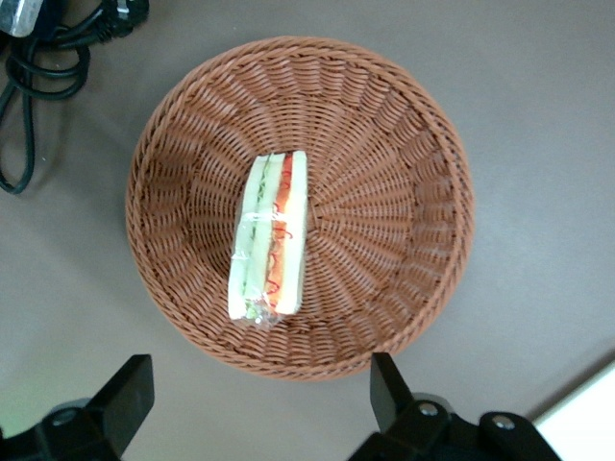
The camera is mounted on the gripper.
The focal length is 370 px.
- Is the statement that the sandwich outsizes the basket at pixel (x=423, y=144) in real life untrue?
= yes
- A case fits the sandwich snugly. Would there be room to spare if the basket at pixel (x=423, y=144) were put in it instead?
= no
